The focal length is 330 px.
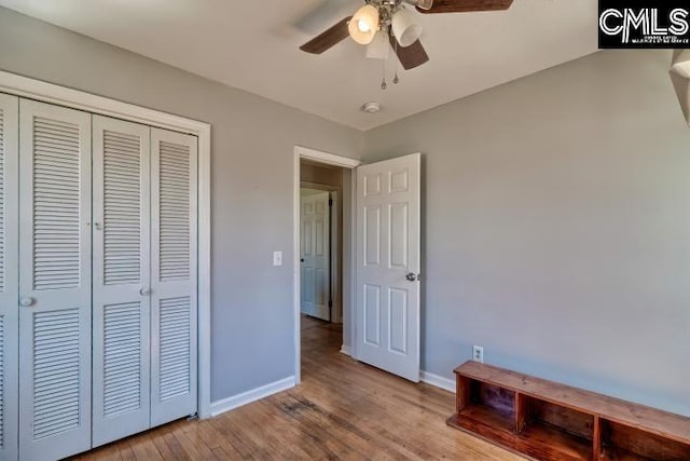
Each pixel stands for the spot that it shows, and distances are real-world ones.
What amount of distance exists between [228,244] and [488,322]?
2.06 meters

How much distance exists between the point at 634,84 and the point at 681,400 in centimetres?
176

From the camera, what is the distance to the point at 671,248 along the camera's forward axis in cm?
180

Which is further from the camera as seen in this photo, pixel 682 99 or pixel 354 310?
pixel 354 310

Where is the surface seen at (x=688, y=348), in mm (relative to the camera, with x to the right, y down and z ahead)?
(1827, 625, 1755)

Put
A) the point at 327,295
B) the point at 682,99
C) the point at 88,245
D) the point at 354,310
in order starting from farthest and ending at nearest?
the point at 327,295
the point at 354,310
the point at 88,245
the point at 682,99

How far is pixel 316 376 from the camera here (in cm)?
304

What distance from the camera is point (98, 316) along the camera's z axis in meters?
1.94

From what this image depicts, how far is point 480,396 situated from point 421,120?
2312 millimetres

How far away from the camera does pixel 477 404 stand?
2.44m

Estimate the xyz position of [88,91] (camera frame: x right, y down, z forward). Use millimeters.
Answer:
(-1471, -799, 1895)

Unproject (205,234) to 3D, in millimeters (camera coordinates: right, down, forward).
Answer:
(-980, 30, 2314)

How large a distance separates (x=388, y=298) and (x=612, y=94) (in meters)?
2.18

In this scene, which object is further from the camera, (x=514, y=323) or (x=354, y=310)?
(x=354, y=310)

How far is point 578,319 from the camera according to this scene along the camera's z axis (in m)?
2.10

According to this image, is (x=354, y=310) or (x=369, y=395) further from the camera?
(x=354, y=310)

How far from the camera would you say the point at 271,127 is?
2725 mm

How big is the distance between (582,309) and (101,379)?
297 centimetres

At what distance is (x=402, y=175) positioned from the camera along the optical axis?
2979 mm

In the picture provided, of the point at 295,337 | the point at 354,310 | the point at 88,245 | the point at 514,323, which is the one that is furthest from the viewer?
the point at 354,310

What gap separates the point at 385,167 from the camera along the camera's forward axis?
3102mm

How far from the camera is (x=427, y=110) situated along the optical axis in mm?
2924

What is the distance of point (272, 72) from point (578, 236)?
90.7 inches
